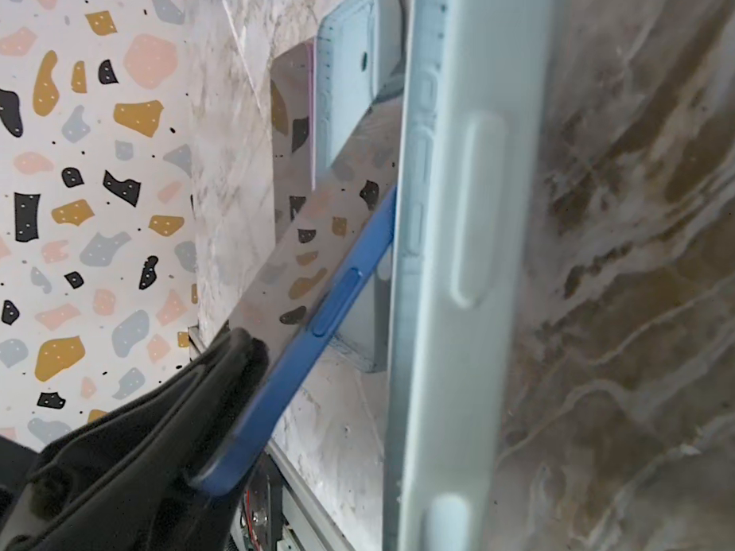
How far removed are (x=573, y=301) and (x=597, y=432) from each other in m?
0.033

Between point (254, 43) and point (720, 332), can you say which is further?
point (254, 43)

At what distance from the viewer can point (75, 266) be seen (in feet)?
2.326

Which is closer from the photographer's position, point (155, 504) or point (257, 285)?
point (155, 504)

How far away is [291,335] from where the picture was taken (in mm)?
133

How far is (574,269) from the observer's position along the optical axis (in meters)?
0.139

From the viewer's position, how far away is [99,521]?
4.86 inches

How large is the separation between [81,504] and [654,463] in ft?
0.431

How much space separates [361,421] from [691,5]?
209 millimetres

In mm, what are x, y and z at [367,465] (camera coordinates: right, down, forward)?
(1, 89, 261)

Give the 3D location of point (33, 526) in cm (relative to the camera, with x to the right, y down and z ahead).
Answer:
(-8.1, 5.9, 13.8)

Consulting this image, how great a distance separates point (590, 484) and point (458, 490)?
0.313 ft

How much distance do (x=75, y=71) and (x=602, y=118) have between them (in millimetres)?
701

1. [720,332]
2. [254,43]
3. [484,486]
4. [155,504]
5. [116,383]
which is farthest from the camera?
[116,383]

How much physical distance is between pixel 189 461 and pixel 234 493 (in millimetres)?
13

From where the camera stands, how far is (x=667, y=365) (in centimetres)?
11.3

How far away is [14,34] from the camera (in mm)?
661

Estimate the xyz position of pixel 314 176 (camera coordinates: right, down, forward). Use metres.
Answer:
(-0.025, -0.047, 0.287)

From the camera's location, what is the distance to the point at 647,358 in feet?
0.388

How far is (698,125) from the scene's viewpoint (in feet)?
0.354

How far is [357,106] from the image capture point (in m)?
0.248

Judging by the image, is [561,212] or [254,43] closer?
[561,212]

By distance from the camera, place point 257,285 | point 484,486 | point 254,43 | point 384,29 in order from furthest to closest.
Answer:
1. point 254,43
2. point 384,29
3. point 257,285
4. point 484,486
